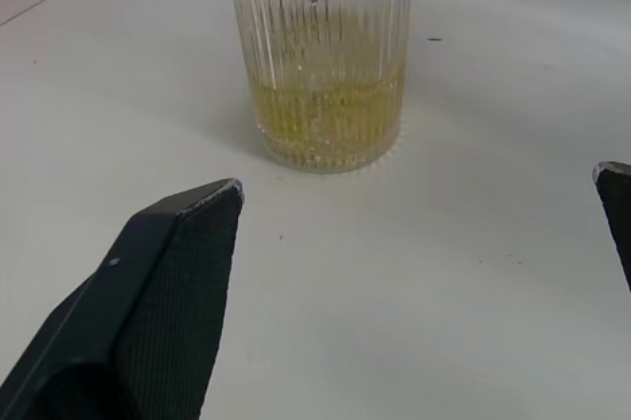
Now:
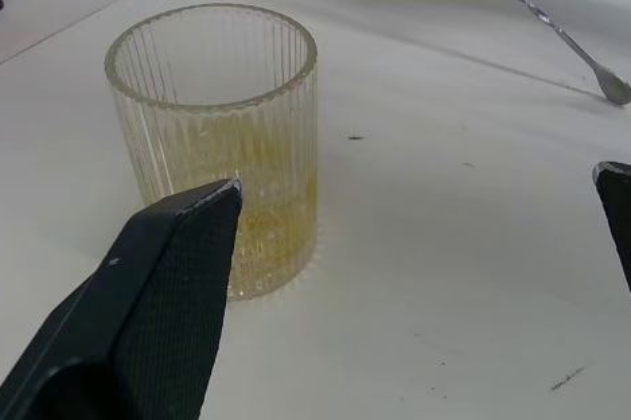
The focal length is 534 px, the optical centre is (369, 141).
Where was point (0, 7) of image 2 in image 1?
out of view
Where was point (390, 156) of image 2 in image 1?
[469, 58]
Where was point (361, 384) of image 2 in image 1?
[441, 250]
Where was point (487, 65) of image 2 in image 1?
out of view
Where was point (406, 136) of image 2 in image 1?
[485, 40]
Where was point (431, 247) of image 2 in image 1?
[508, 139]
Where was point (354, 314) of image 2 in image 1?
[435, 192]
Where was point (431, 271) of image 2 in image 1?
[508, 160]
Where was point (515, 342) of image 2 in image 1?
[589, 225]
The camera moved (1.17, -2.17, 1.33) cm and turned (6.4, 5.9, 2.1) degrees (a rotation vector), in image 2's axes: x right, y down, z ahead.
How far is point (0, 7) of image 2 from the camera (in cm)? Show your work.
In image 1: out of view, so can't triangulate
Depth by eye ≈ 37.4 cm
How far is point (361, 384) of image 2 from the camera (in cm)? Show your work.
In image 1: (441, 250)
Lens distortion: small
Corrected for the turn = (441, 250) rotated by (-6.4, -5.9, -2.1) degrees = (392, 311)
Shift in y = 311 − 384 = -73 px
Pixels from centre = 311 − 141 = 170 px
Depth = (focal length × move down − pixels from centre × move ahead) ÷ shift = (534 × (-2.17) − 170 × 1.33) ÷ (-73) = (-1158.78 − 226.1) ÷ (-73) = -1384.88 ÷ (-73) = 19.0 cm
